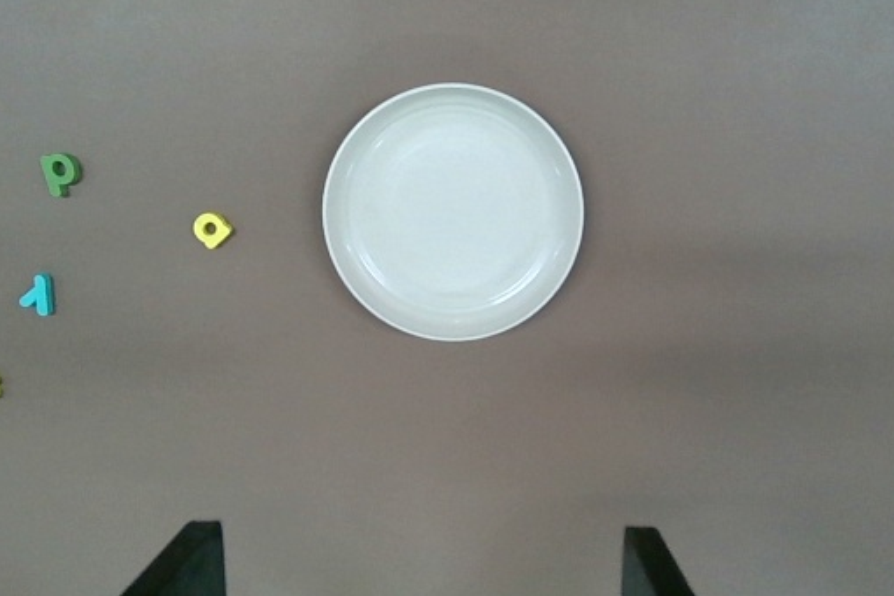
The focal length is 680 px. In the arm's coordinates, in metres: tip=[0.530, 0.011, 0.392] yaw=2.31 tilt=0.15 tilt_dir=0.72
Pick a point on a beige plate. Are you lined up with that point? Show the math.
Beige plate: pixel (453, 211)
Where the gripper would land: (456, 237)
Offset right in the image ≈ -0.002 m
Offset up in the image ≈ 0.021 m
Image right, in the arm's axes = (cos(yaw), sin(yaw)) = (cos(2.31), sin(2.31)) = (-0.674, 0.739)
Image up, in the arm's axes = (-sin(yaw), cos(yaw)) = (-0.739, -0.674)
Move = offset right · image right + offset up · image up = -0.002 · (-0.674, 0.739) + 0.021 · (-0.739, -0.674) = (-0.014, -0.016) m
New position = tip + move = (0.530, 0.011) + (-0.014, -0.016) = (0.516, -0.005) m
Distance to move = √((-0.014)² + (-0.016)²) = 0.021 m
Lined up (within 0.02 m)? 0.021 ≥ 0.02, so no
